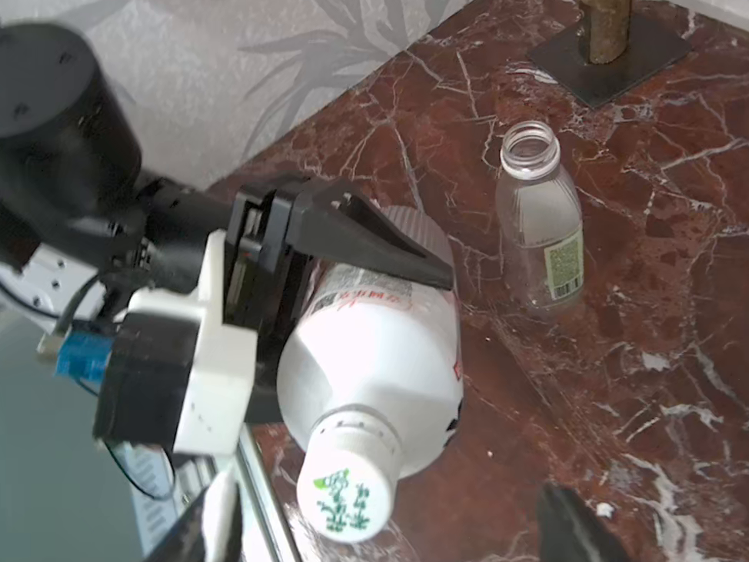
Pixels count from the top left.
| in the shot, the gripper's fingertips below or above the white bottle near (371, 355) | below |
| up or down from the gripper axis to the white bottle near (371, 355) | down |
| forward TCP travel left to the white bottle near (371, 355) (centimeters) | 8.3 |
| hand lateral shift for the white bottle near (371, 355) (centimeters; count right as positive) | -0.5 |
